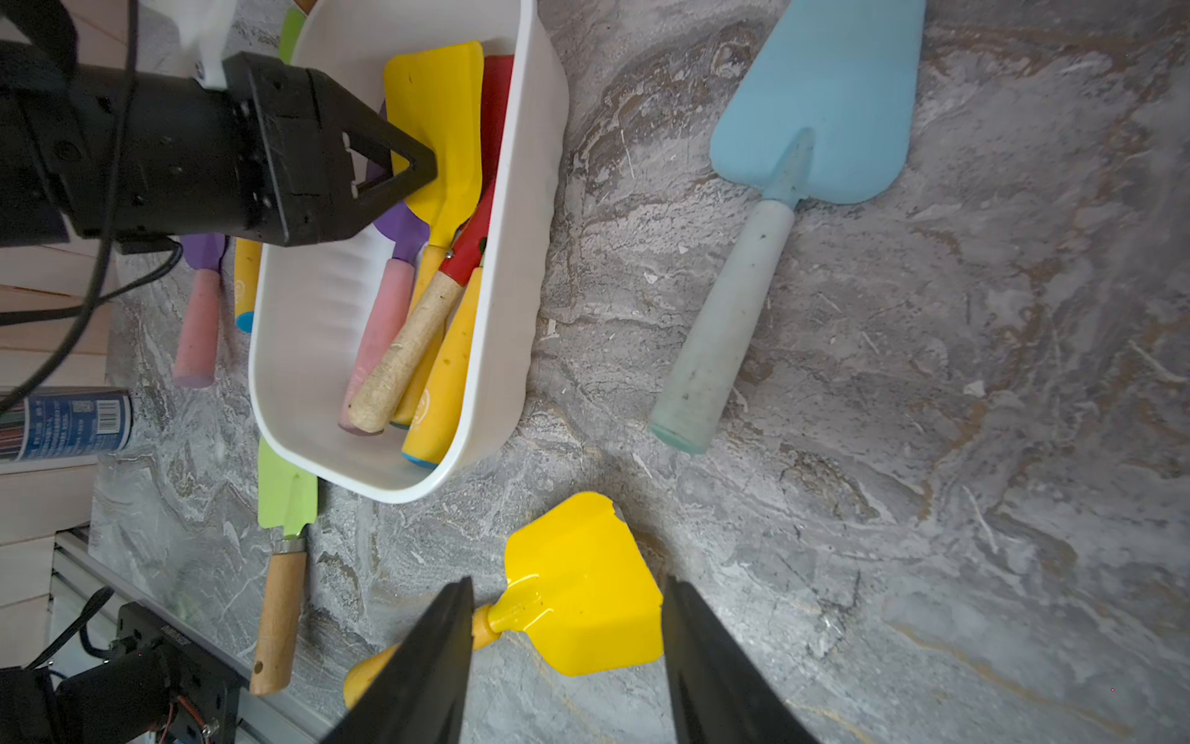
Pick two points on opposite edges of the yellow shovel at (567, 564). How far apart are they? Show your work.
Actual size: about 8.3 cm
Edge pixels: (567, 499), (567, 675)
Apparent size = 675 - 499 = 176 px
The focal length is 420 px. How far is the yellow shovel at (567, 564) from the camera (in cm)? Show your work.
Distance = focal length * actual size / apparent size = 420 * 8.3 / 176 = 19.8 cm
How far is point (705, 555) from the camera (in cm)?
19.2
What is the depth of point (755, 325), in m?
0.169
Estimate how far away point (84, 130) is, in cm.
13.8
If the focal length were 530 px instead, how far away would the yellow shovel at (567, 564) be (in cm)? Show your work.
Distance = focal length * actual size / apparent size = 530 * 8.3 / 176 = 25.0 cm
